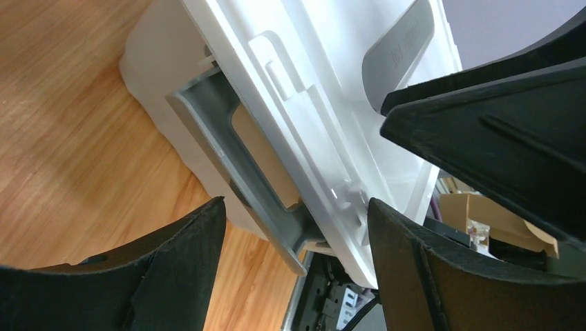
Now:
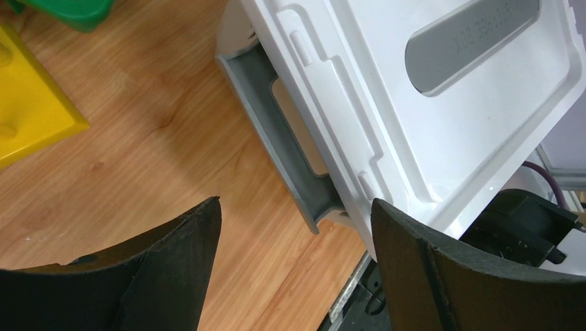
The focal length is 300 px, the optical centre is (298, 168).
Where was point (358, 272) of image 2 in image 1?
[287, 321]
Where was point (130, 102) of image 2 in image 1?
out of view
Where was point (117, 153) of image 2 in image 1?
out of view
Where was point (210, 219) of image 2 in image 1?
on the gripper
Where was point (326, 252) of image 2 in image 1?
[251, 315]
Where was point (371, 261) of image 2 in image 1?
[298, 304]
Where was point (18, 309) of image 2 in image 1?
on the gripper
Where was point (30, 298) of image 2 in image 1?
on the gripper
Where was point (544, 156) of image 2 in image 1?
hidden
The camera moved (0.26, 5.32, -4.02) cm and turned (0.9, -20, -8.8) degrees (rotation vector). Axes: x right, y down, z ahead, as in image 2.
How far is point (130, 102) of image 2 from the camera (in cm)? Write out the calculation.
Same point in image 1: out of view, so can't triangulate
Depth by eye ≈ 23.2 cm
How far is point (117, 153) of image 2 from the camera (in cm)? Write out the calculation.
Same point in image 1: out of view, so can't triangulate
Depth by eye ≈ 22.8 cm
